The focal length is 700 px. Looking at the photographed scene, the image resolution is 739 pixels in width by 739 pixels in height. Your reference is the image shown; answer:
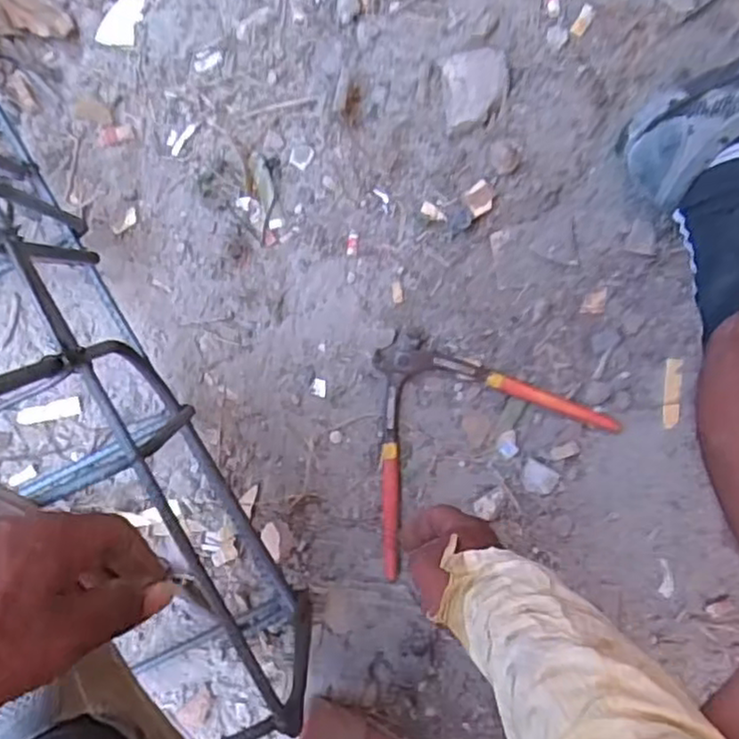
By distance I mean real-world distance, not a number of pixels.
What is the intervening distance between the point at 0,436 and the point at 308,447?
0.909ft

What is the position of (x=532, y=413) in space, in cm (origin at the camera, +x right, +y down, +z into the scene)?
(14.5, 3.9, 61.9)

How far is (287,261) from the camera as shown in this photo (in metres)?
0.619

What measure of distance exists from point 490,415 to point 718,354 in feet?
0.695

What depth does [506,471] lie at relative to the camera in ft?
2.011

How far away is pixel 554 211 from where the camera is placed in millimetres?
615

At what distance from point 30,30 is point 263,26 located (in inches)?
7.85

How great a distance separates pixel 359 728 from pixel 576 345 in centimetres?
38.2

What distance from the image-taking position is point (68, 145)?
619mm

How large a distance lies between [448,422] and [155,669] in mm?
340

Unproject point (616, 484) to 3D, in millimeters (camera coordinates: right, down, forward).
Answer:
(218, 102, 616)

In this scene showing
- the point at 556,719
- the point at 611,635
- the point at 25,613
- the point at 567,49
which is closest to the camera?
the point at 25,613

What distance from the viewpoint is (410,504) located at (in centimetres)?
62.3

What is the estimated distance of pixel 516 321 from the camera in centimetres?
61.1

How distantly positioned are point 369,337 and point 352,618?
9.71 inches

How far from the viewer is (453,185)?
603 mm

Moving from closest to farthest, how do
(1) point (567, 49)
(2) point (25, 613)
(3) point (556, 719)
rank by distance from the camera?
1. (2) point (25, 613)
2. (3) point (556, 719)
3. (1) point (567, 49)

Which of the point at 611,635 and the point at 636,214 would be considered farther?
the point at 636,214

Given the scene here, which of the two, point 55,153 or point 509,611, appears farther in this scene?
point 55,153

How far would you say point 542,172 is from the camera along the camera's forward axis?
0.602 m

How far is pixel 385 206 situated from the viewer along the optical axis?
1.998 feet

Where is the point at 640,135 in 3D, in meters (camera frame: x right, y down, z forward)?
(0.211, -0.182, 0.544)

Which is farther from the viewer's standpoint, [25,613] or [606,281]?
[606,281]
